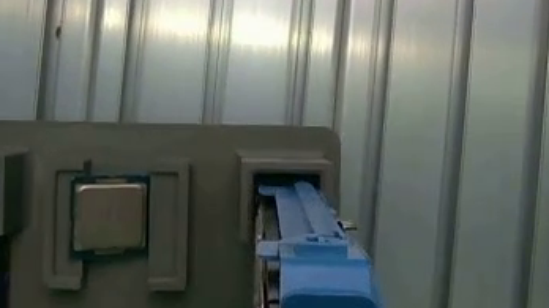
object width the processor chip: 1.3 inches
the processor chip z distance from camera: 11.2 inches
